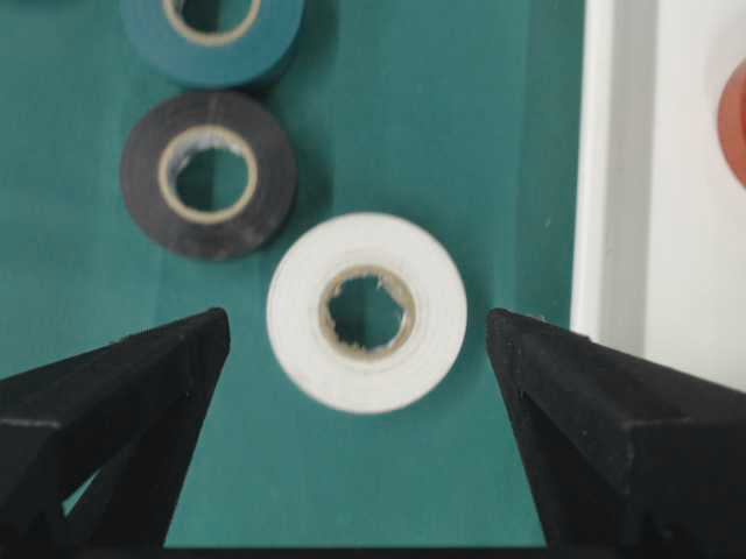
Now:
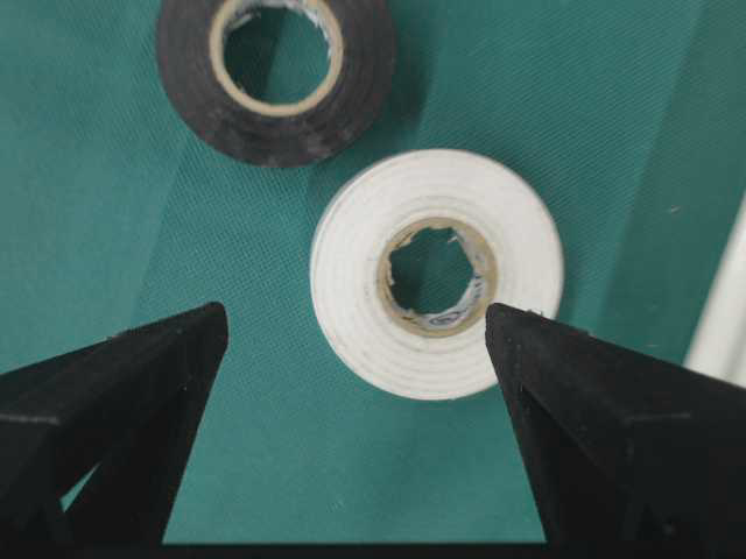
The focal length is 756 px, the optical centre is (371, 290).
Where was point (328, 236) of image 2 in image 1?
[275, 299]
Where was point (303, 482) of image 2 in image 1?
[307, 511]
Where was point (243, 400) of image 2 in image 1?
[243, 450]
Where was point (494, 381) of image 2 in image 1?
[433, 384]
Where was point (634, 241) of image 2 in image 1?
[524, 254]
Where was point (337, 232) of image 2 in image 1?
[281, 294]
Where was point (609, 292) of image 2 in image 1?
[516, 299]
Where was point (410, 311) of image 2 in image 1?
[355, 345]
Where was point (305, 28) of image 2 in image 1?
[230, 157]
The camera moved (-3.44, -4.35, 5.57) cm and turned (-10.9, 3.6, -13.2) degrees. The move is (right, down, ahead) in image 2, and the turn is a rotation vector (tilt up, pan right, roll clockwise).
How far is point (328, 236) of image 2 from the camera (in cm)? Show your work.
Same point in image 1: (275, 299)
Lens distortion: small
With the camera's turn undone = (275, 299) rotated by (10.9, -3.6, 13.2) degrees = (242, 126)
Shift in y = 126 - 236 = -110 px
Pixels from centre = 126 - 290 = -164 px
Depth = (focal length * move down - pixels from centre * move ahead) / shift = (756 * (-4.35) - (-164) * 5.57) / (-110) = (-3288.6 - (-913.48)) / (-110) = -2375.12 / (-110) = 21.6 cm
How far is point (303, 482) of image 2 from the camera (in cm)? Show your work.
Same point in image 1: (307, 511)
Lens distortion: small
With the camera's turn undone = (307, 511) rotated by (10.9, -3.6, 13.2) degrees = (231, 339)
Shift in y = 339 - 482 = -143 px
Pixels from centre = 339 - 290 = 49 px
Depth = (focal length * move down - pixels from centre * move ahead) / shift = (756 * (-4.35) - 49 * 5.57) / (-143) = (-3288.6 - 272.93) / (-143) = -3561.53 / (-143) = 24.9 cm
